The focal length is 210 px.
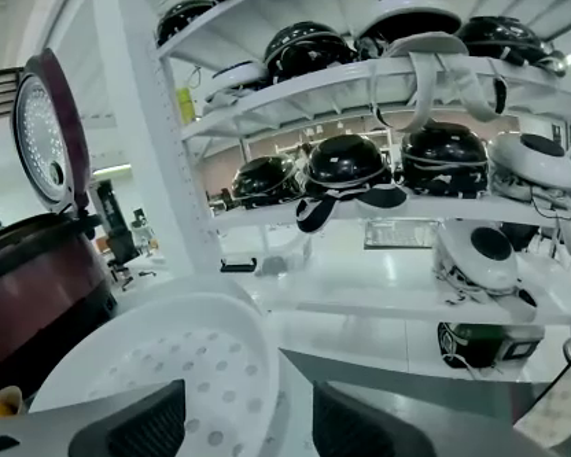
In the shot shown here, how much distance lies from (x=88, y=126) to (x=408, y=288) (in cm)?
416.2

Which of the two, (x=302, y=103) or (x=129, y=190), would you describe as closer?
(x=302, y=103)

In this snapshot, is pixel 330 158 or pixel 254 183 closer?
pixel 330 158

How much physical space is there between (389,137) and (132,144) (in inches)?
213.48

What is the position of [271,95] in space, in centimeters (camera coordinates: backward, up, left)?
(-68.8, 45.4, 3.3)

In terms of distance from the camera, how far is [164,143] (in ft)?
2.756

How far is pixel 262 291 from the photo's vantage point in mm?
1042

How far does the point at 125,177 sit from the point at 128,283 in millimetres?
3147

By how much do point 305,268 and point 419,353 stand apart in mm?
835

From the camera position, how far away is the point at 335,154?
2.603 feet

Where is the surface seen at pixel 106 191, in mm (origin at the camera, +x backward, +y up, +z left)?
(-4262, 1239, 4460)

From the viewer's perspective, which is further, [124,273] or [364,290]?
[124,273]

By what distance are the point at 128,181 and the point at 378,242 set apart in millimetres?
5992

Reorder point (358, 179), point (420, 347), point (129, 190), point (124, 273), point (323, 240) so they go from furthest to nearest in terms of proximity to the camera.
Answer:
point (129, 190) > point (124, 273) > point (323, 240) > point (420, 347) > point (358, 179)

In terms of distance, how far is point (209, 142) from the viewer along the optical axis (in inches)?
41.23

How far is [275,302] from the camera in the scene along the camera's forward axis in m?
0.928

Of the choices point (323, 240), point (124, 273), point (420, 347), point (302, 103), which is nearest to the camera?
point (302, 103)

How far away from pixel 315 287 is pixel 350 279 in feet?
0.610

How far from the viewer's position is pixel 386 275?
100.5cm

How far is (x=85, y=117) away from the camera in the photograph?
2237 mm

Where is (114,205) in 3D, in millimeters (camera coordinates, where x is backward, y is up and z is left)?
(-4430, 868, 4354)

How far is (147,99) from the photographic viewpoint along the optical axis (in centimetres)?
77.1

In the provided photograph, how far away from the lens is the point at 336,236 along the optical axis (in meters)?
1.669
